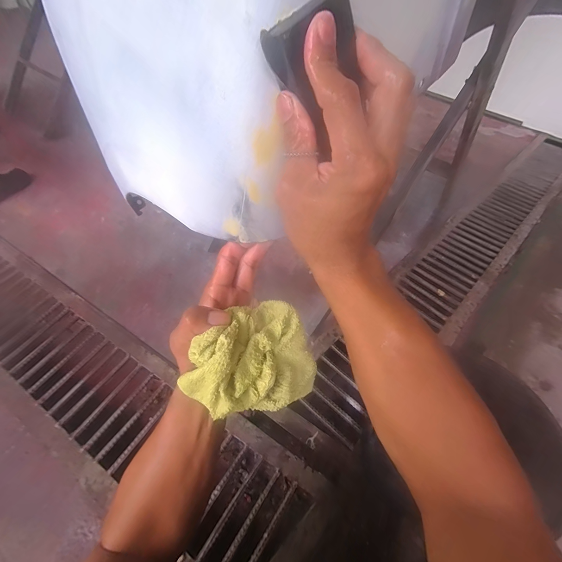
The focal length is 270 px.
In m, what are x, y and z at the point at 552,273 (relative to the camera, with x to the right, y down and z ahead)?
(1.125, -0.031, 1.130)

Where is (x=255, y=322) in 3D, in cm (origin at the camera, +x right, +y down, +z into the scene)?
(-2.1, 3.4, 22.5)

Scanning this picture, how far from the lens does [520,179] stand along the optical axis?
5.295ft

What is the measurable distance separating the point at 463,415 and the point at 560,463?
17.57 inches

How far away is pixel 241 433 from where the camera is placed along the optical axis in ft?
2.389

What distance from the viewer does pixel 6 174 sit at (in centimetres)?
143.7

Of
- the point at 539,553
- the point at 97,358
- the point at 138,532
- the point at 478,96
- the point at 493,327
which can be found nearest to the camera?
the point at 539,553

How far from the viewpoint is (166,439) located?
0.274m

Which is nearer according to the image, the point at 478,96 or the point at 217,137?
the point at 217,137

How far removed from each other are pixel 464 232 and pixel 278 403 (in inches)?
55.68

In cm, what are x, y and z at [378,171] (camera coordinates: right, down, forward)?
(5.7, -6.4, 16.0)

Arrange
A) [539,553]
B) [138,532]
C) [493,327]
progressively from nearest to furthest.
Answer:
[539,553] < [138,532] < [493,327]

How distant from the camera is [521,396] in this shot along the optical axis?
517 millimetres

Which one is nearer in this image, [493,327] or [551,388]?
[551,388]

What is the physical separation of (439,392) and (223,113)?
0.251 meters

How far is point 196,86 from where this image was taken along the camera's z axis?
188 mm

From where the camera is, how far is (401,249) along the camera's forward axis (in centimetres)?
117.7

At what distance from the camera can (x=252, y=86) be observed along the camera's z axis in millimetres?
179

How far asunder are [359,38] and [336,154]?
0.070 metres

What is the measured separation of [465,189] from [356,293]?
1.708 meters

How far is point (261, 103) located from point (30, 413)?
3.403 feet

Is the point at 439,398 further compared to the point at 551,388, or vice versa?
the point at 551,388

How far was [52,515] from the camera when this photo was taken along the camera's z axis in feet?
2.105
